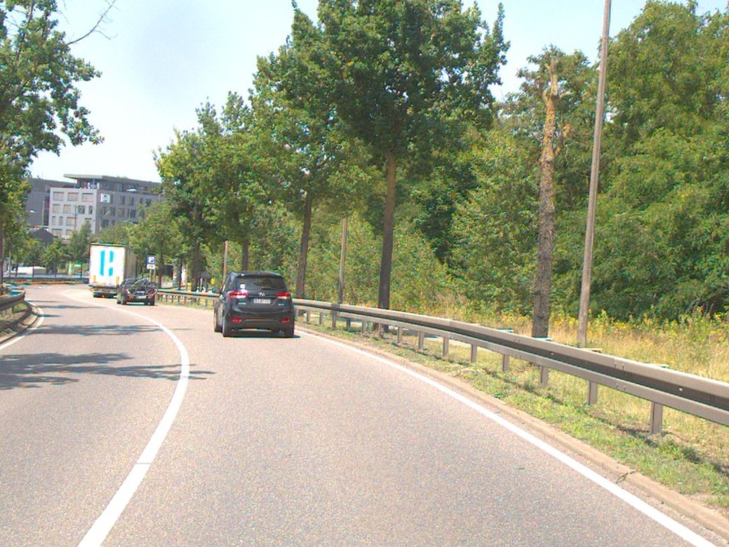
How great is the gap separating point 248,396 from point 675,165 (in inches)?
1004

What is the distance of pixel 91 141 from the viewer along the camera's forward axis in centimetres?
2965

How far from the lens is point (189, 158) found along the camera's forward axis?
52.2 m

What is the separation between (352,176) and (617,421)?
2747 cm

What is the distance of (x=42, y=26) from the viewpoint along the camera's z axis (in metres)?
26.9

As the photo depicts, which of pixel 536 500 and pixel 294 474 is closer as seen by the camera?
pixel 536 500

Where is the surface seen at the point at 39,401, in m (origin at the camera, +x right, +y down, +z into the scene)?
(-3.96, 1.49, 13.73)

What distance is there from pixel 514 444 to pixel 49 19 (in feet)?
66.0

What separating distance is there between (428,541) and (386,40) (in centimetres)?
2533

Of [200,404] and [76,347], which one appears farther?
[76,347]

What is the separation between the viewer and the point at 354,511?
24.3 ft

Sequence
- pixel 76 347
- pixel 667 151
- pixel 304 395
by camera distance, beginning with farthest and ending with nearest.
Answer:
pixel 667 151 > pixel 76 347 > pixel 304 395

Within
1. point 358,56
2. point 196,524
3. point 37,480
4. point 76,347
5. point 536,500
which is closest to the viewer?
point 196,524

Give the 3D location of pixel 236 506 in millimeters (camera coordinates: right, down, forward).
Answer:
(-866, 1512, 7660)

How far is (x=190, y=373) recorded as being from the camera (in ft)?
57.4

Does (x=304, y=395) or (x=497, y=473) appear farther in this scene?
(x=304, y=395)

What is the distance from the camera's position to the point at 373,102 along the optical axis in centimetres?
2772

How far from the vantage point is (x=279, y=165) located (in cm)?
4164

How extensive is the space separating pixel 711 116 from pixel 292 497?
117 ft

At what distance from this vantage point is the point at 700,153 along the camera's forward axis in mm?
34514

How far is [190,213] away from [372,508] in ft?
191

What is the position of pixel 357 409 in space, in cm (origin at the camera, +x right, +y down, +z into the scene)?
(-9, 151, 1319)

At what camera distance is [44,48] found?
88.7 feet
